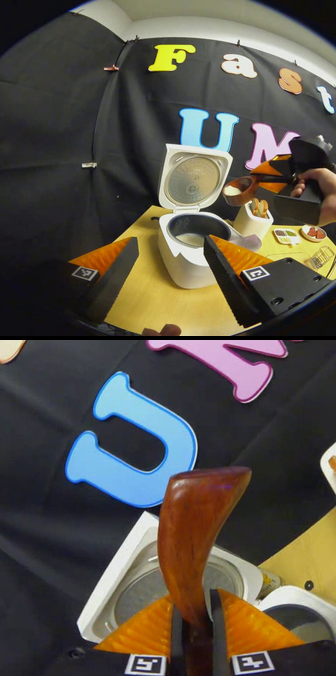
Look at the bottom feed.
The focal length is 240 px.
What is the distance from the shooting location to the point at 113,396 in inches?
19.02

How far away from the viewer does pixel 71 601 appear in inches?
27.03

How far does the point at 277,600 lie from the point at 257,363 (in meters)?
0.518

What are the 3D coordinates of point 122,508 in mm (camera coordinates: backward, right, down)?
(-600, -115, 1)

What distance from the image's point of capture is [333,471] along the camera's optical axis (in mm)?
292

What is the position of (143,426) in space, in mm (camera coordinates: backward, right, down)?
(-516, -60, -210)

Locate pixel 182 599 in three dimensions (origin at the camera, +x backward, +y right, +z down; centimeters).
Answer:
(-10.6, 0.6, 5.0)

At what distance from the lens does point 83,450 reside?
1.786 feet

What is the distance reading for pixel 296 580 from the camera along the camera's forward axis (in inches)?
19.55

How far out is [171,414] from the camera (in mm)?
496

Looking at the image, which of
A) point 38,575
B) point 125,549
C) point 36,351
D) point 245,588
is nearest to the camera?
point 125,549

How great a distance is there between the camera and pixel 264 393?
0.435 metres

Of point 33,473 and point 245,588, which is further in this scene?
point 33,473

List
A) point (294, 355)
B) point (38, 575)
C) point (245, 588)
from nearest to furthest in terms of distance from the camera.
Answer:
1. point (245, 588)
2. point (294, 355)
3. point (38, 575)

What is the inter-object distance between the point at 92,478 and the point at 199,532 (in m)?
0.528

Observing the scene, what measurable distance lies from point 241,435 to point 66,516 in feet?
1.645

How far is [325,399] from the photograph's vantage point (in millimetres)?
407

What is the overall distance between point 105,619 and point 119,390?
507 millimetres

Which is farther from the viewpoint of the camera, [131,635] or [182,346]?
[182,346]

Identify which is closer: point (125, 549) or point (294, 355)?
point (125, 549)

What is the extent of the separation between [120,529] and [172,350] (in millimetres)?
506

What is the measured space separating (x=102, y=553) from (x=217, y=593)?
1.822 feet

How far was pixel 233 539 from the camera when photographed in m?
0.620
